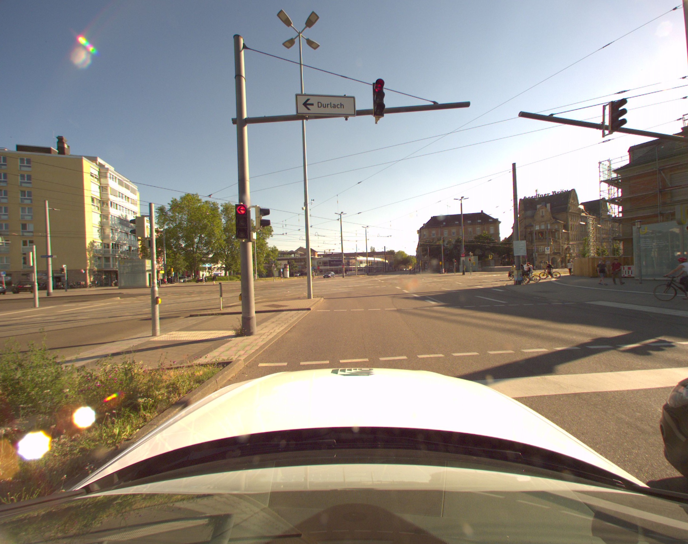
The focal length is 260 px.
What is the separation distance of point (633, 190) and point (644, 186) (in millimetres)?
756

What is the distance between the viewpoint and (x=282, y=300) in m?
14.7

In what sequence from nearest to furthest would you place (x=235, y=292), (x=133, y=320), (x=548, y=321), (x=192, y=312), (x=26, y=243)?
1. (x=548, y=321)
2. (x=133, y=320)
3. (x=192, y=312)
4. (x=235, y=292)
5. (x=26, y=243)

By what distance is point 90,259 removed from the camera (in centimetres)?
4629

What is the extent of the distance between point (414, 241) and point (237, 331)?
1451 inches

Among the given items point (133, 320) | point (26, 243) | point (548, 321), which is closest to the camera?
point (548, 321)

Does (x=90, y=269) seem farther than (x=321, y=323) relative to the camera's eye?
Yes

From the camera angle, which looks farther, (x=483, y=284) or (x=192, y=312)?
(x=483, y=284)

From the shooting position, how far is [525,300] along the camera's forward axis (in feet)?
42.1

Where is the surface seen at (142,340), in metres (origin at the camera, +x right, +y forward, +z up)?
(-5.07, 6.34, -1.71)

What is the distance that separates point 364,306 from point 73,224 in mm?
59579

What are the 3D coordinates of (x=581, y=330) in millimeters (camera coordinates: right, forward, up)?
(5833, 6444, -1471)

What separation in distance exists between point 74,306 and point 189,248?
1705 inches

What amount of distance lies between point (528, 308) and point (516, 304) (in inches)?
50.6

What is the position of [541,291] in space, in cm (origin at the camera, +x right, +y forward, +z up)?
(1235, 1648, -131)

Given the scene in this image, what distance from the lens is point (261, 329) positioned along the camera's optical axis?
701 centimetres

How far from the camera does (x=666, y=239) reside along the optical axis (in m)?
18.6

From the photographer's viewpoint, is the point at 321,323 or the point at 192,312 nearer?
the point at 321,323

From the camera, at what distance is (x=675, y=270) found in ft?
34.0

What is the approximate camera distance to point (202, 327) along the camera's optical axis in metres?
7.62

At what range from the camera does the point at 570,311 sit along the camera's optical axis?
9.23 metres

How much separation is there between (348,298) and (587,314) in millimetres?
9988

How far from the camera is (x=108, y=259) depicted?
1961 inches
